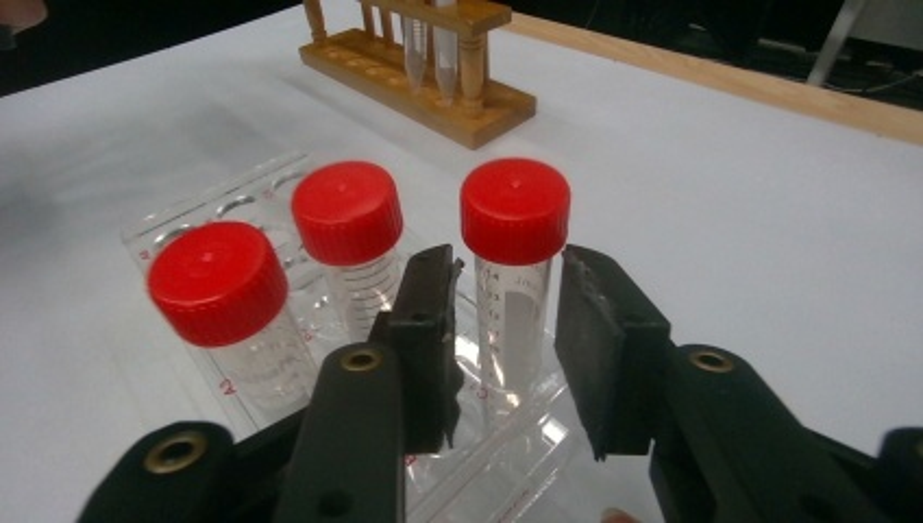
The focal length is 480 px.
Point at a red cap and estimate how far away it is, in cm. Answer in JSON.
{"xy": [216, 277], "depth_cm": 7.7}
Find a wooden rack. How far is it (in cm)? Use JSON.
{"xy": [358, 55], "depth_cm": 42.8}
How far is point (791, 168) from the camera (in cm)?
29.6
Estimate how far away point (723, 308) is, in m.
0.223
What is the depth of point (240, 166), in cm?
33.5
